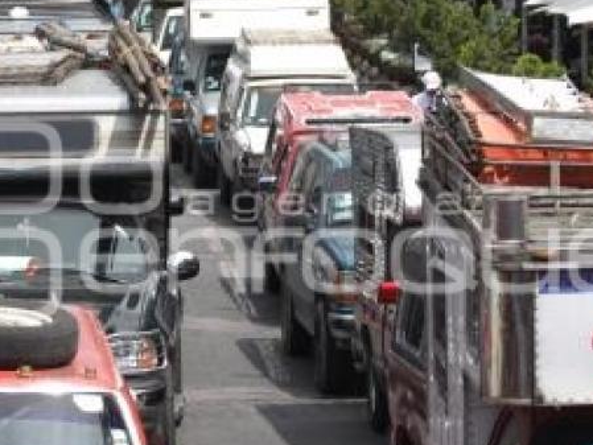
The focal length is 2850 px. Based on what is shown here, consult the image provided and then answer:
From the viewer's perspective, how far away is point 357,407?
65.7ft

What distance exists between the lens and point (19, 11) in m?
35.6

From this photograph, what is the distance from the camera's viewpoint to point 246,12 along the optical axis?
3559cm

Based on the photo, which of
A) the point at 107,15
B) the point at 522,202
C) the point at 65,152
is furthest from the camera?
the point at 107,15

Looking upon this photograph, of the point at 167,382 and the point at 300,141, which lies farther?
the point at 300,141

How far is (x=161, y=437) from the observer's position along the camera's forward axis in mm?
16689

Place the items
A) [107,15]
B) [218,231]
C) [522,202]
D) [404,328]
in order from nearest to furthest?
[522,202] → [404,328] → [218,231] → [107,15]

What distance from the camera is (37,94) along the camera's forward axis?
19.8 metres

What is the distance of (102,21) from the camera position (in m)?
35.3

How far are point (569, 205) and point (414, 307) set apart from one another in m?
4.61

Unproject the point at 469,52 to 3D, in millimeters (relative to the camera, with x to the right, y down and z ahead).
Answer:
(1987, -1958, 32812)

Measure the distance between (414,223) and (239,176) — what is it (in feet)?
38.6

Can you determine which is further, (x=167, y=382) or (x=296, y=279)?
(x=296, y=279)

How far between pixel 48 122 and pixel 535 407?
29.6 feet

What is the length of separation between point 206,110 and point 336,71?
3082mm

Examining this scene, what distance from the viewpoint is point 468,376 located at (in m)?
12.0

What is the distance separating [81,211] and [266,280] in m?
7.20

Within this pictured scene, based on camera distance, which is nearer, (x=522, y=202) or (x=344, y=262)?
(x=522, y=202)

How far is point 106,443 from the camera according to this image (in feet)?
36.5

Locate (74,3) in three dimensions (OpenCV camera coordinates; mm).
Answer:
(-2940, -2906, 37713)

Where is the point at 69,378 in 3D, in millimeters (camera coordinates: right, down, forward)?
(-904, 621, 11332)

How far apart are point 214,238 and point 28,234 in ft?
37.2

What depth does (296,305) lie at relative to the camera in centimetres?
2170
